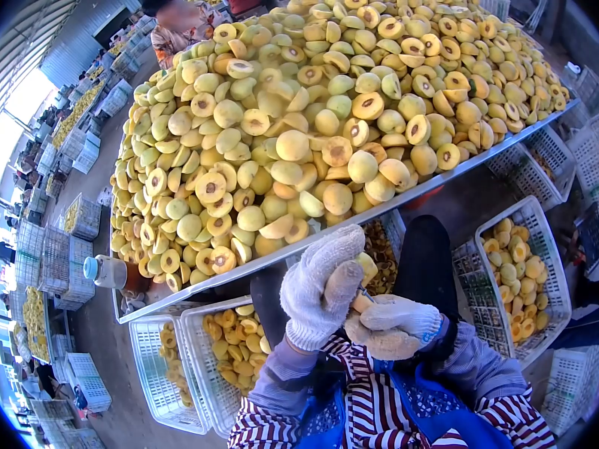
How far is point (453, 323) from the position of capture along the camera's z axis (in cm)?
25.2

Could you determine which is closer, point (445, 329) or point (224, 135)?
point (445, 329)

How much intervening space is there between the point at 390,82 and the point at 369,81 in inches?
1.96

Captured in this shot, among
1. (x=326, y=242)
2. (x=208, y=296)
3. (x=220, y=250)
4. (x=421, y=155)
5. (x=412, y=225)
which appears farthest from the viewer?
(x=208, y=296)

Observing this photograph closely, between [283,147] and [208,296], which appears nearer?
[283,147]

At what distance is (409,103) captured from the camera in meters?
0.422

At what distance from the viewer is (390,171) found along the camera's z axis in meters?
0.419

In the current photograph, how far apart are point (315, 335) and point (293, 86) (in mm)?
553

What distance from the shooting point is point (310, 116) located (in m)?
0.522

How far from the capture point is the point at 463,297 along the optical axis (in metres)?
0.720

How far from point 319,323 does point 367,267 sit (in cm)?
8.0

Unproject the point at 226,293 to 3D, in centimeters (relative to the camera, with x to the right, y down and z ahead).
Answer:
(-34.7, 32.5, 102.1)

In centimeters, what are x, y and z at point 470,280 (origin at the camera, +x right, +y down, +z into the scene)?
(62.4, 20.6, 65.3)

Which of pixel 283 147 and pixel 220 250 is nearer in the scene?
pixel 283 147

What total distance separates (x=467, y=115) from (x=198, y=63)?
688 millimetres

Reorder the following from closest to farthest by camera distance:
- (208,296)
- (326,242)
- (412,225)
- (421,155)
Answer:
(326,242)
(421,155)
(412,225)
(208,296)

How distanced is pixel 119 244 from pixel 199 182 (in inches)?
20.12

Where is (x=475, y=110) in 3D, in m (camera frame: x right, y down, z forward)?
(0.444, -0.285, 0.400)

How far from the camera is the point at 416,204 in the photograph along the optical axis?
2.860ft

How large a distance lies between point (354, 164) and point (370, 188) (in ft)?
0.193

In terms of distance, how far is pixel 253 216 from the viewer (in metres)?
0.520

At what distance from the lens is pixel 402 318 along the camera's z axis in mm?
218

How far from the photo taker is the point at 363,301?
233 millimetres
